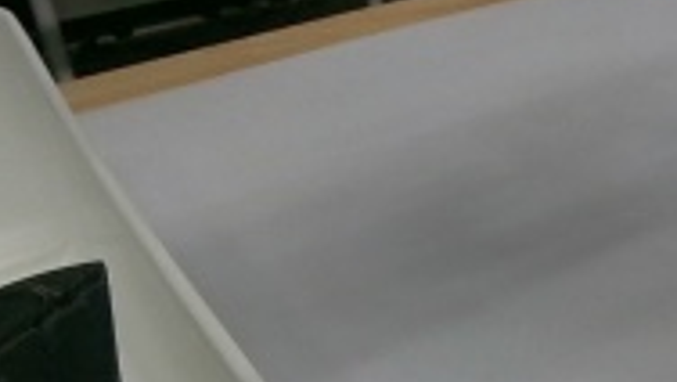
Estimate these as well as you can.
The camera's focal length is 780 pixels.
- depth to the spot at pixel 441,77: 46 centimeters
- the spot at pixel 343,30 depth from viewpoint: 57 centimeters
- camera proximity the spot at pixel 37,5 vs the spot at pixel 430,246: the spot at pixel 430,246
